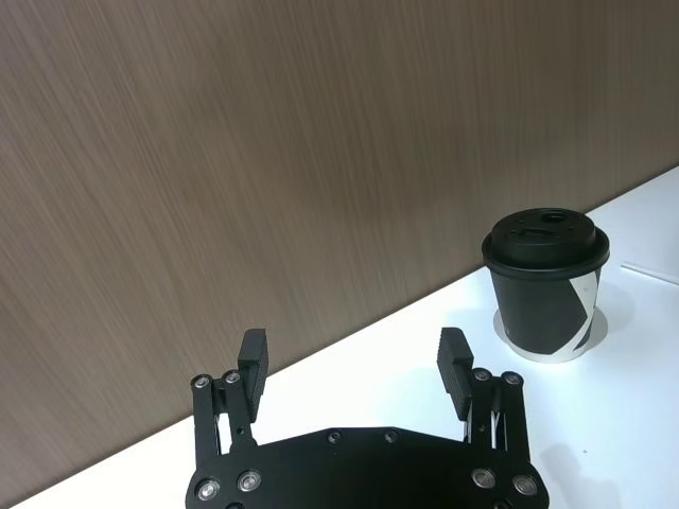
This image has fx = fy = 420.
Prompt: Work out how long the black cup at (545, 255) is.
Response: 0.12 metres, roughly.

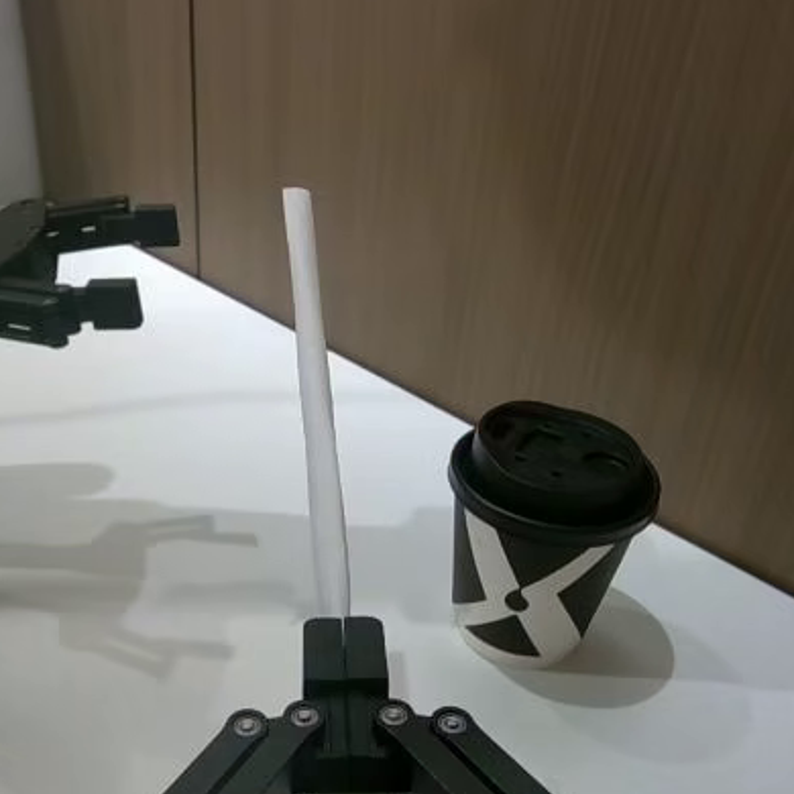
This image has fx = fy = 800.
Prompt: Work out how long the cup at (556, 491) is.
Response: 0.12 metres, roughly.

